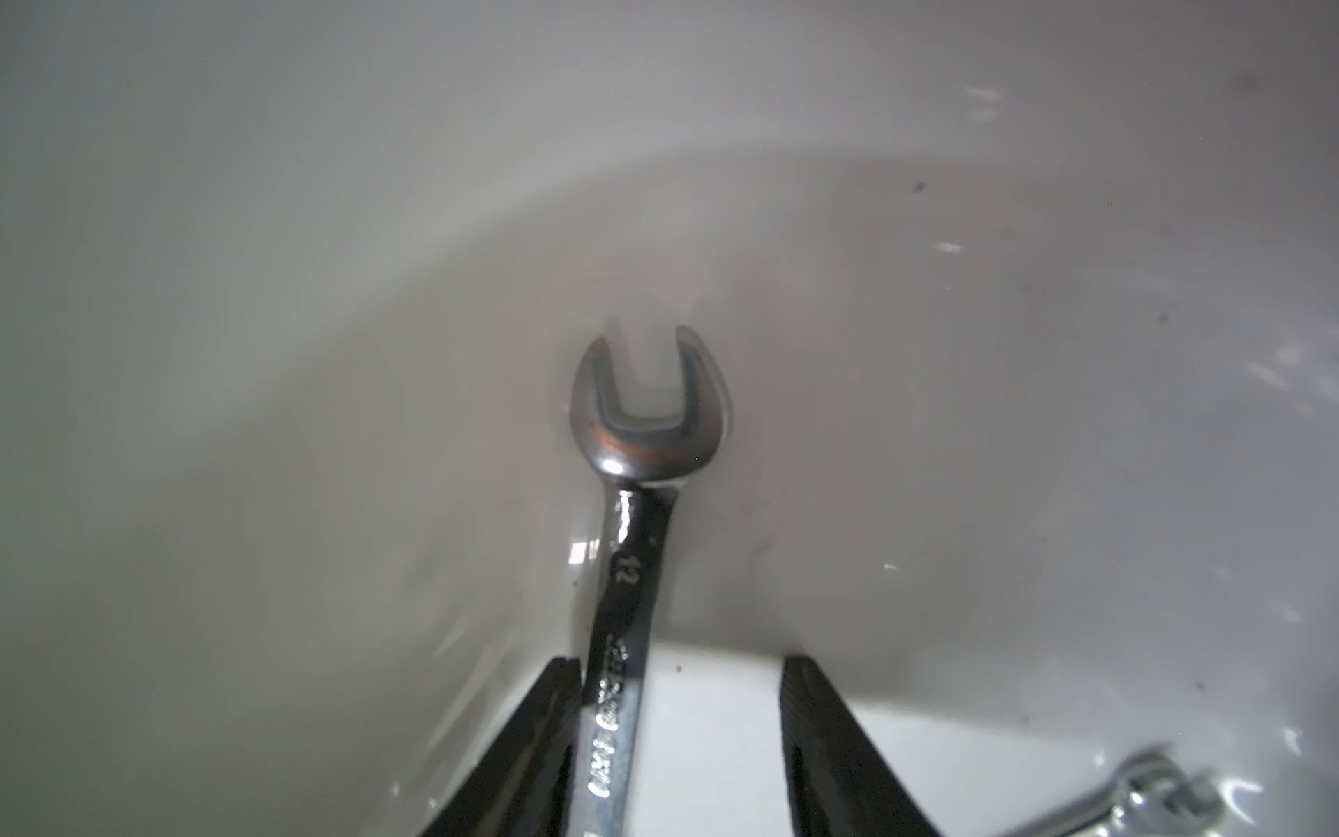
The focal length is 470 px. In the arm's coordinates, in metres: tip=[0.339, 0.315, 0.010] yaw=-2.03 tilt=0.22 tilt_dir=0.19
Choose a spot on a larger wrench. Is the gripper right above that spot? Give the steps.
Larger wrench: at (639, 552)
Spot straight below the gripper: (674, 674)
Error right in the picture ≈ -0.007 m
Error up in the picture ≈ 0.028 m
Picture right, in the arm's axes = (cos(yaw), sin(yaw)) = (cos(-2.03), sin(-2.03)) = (-0.443, -0.896)
Picture up, in the arm's axes = (-sin(yaw), cos(yaw)) = (0.896, -0.443)
Move = error right × picture right + error up × picture up = -0.007 × (-0.443, -0.896) + 0.028 × (0.896, -0.443) = (0.028, -0.006) m
Goal = tip + move = (0.339, 0.315) + (0.028, -0.006) = (0.367, 0.309) m
Distance to move = √(0.028² + (-0.006)²) = 0.029 m
Lined up (within 0.02 m)? 0.029 ≥ 0.02, so no
